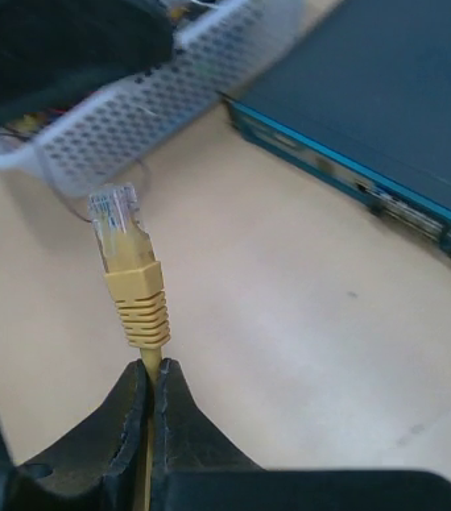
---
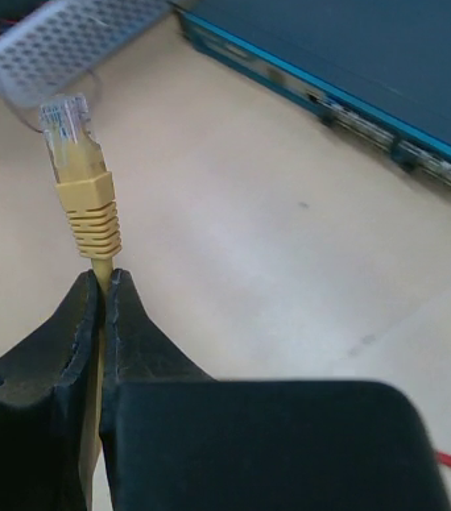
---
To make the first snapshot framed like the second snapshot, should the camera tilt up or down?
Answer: down
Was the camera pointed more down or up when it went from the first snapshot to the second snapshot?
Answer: down
